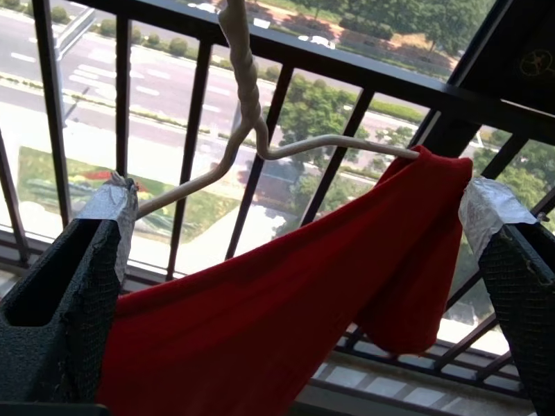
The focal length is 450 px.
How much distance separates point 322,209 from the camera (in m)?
0.911

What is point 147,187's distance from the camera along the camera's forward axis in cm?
93.8

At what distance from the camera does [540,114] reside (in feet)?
2.154

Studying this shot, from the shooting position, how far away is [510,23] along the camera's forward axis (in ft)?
1.934

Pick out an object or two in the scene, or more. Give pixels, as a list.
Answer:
- white wire hanger (248, 93)
- red cloth (270, 316)

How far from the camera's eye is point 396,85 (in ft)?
2.091

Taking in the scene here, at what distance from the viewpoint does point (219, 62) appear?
28.26 inches

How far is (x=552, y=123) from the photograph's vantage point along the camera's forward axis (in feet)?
2.144

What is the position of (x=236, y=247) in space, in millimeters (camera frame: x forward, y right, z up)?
(1022, -95, -89)

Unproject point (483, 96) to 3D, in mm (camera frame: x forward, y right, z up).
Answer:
(659, 300, 164)

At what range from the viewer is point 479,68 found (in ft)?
2.099
